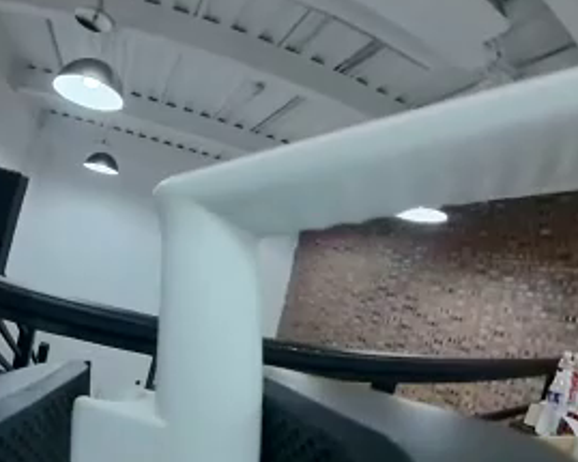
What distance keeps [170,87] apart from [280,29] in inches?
69.48

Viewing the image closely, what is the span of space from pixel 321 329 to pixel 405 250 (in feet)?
6.657

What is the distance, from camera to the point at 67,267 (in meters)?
4.504

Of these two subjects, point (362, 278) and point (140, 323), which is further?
point (362, 278)

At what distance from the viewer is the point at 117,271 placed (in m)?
4.938

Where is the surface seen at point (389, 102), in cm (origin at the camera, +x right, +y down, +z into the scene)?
(104.4, -122.9, 323.4)

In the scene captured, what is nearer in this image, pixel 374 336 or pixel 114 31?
pixel 114 31

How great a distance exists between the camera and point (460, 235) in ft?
13.669

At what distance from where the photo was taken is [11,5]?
5.116 feet

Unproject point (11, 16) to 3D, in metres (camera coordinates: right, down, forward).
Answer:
(-2.583, -2.225, 2.036)

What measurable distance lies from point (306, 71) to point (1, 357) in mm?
3390

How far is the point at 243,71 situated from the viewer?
8.480 ft

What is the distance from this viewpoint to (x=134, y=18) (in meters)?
2.020

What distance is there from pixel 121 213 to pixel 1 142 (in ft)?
7.569

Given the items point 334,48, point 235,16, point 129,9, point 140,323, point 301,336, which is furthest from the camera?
point 301,336

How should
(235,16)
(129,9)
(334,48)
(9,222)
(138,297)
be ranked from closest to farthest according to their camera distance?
(9,222)
(129,9)
(235,16)
(334,48)
(138,297)

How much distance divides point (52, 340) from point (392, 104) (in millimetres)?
5776

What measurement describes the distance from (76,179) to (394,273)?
5208 millimetres

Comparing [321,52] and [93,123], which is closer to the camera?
[321,52]

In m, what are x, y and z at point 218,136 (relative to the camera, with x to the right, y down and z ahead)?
(-0.928, -1.313, 4.343)

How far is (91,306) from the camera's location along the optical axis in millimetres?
544

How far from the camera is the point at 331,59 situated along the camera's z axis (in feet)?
9.179

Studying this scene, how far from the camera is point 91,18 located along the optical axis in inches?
60.97
